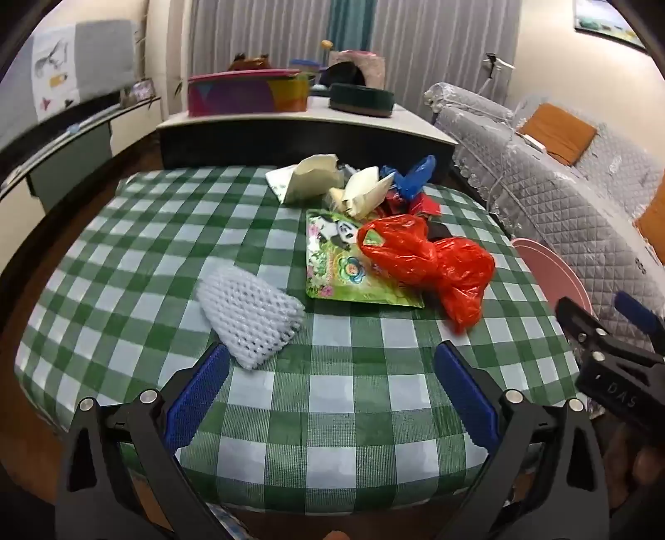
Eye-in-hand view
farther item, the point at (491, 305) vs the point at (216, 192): point at (216, 192)
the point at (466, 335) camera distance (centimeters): 22.3
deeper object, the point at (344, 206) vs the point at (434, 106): point at (434, 106)
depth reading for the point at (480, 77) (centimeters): 154.8
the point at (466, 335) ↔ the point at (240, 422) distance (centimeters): 21.4
